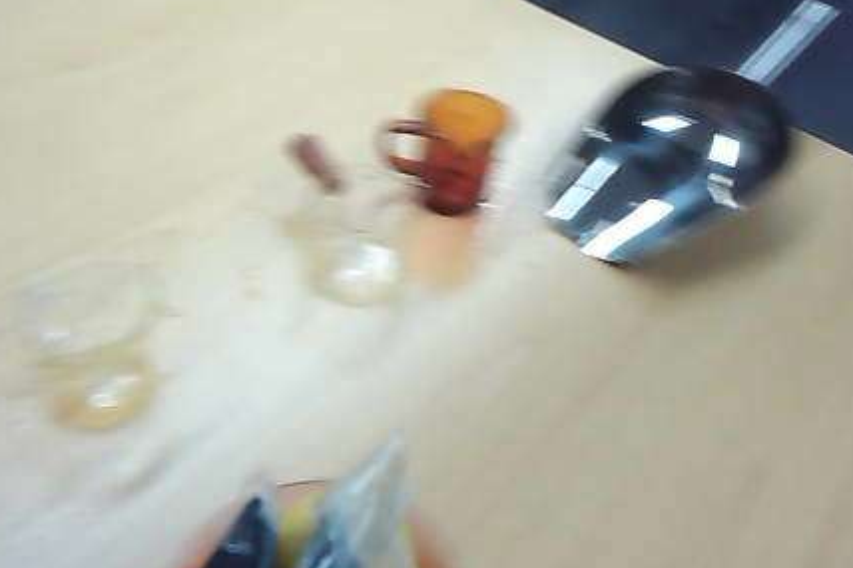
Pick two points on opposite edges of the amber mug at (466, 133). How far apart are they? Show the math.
True span: about 6.9 cm
Opposite edges: (416, 179), (499, 104)
Apparent span = sqrt((499 - 416)^2 + (179 - 104)^2) = 112 px
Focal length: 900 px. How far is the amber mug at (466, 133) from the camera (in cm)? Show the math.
Distance from the camera = focal length * true span / apparent span = 900 * 6.9 / 112 = 55.4 cm
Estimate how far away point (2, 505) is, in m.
0.40
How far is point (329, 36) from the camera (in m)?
0.72
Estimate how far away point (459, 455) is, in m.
0.44
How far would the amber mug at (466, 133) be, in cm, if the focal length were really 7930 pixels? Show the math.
Distance from the camera = focal length * true span / apparent span = 7930 * 6.9 / 112 = 488.5 cm
